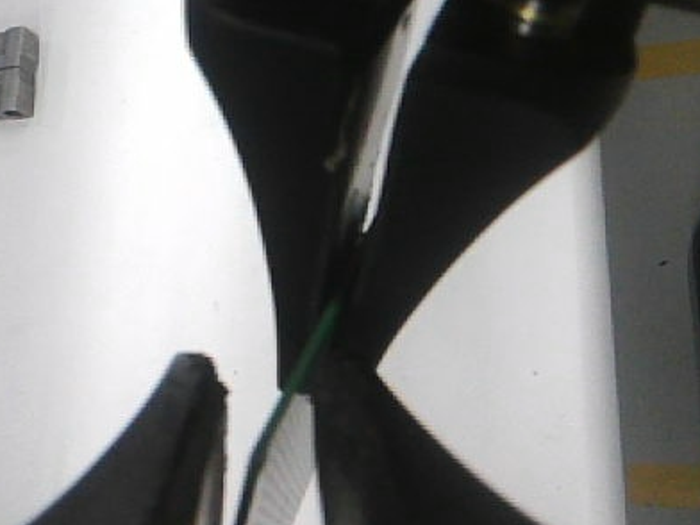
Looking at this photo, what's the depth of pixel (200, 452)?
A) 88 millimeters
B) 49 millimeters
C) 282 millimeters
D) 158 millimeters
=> A
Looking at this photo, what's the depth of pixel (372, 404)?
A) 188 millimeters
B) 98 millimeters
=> B
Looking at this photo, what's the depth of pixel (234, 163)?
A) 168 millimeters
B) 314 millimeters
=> B
